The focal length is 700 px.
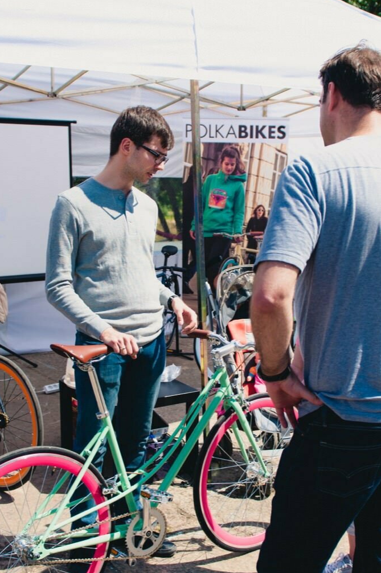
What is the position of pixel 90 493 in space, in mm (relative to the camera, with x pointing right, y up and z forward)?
(-373, -772, 2594)

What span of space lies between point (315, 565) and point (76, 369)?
4.21ft

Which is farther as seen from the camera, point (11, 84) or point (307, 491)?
point (11, 84)

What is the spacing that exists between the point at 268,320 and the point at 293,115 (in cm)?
689

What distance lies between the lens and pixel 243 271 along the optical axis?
5.78 metres

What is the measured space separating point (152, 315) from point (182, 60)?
1.30 meters

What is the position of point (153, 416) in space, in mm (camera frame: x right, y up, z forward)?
(-202, -711, 3825)

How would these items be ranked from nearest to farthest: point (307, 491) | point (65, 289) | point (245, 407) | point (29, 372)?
1. point (307, 491)
2. point (65, 289)
3. point (245, 407)
4. point (29, 372)

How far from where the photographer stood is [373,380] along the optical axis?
1.67 meters

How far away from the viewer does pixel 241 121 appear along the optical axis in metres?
6.89

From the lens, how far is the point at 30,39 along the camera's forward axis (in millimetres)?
3033

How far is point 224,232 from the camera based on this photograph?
22.2 ft

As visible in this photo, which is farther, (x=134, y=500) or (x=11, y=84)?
(x=11, y=84)

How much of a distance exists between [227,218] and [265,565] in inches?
203

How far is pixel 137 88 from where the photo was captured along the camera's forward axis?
7183 millimetres

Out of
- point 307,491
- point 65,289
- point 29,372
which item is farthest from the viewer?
point 29,372

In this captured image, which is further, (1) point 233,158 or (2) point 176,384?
(1) point 233,158

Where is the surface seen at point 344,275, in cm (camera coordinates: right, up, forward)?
(36, 2, 165)

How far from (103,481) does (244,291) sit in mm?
3165

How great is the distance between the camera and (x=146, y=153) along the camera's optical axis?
9.04ft

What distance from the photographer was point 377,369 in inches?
65.9

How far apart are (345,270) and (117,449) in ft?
4.47

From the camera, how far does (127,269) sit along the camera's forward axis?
2.82 metres
